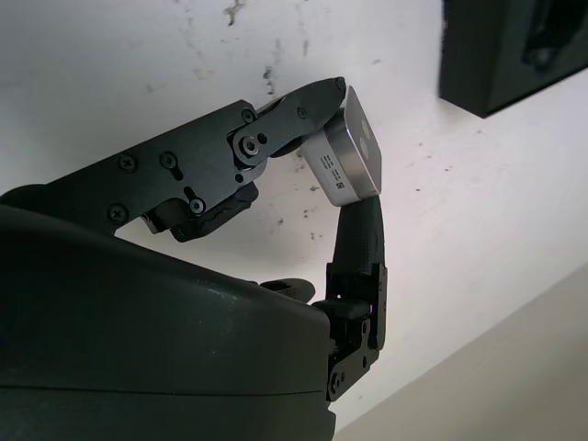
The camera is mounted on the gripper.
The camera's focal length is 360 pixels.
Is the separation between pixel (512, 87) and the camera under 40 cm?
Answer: yes
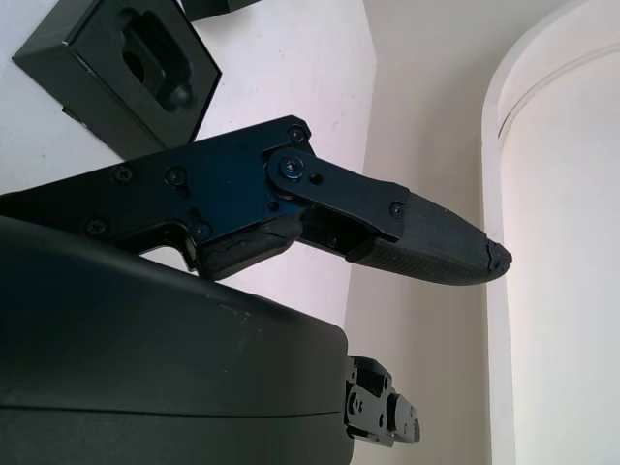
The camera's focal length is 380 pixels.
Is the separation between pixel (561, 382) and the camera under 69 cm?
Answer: yes
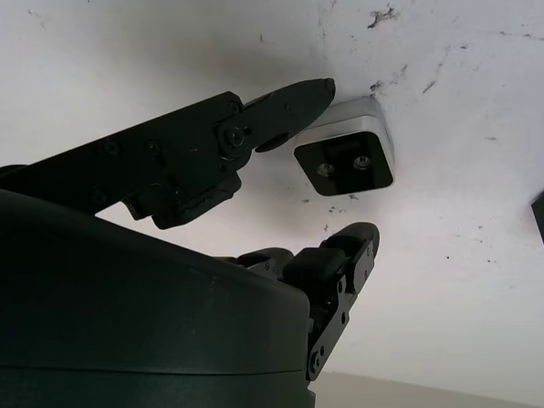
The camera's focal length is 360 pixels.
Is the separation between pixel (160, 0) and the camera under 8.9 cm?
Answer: no
